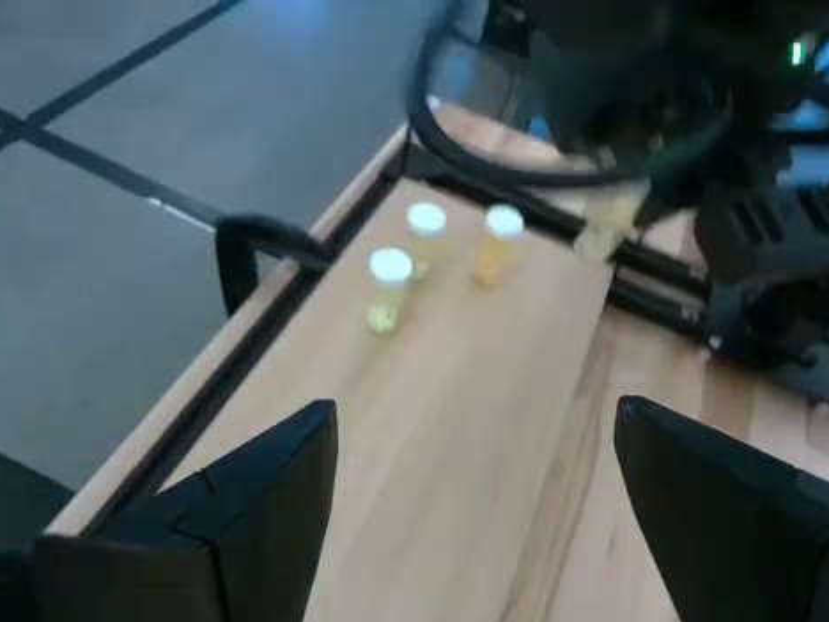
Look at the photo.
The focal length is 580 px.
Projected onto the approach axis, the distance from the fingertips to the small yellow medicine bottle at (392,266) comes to 24.8 cm.
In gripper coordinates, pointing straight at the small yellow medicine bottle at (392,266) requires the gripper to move down.
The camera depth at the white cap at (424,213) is 38.6 cm.
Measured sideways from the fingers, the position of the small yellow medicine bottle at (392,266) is 3.0 cm to the left.
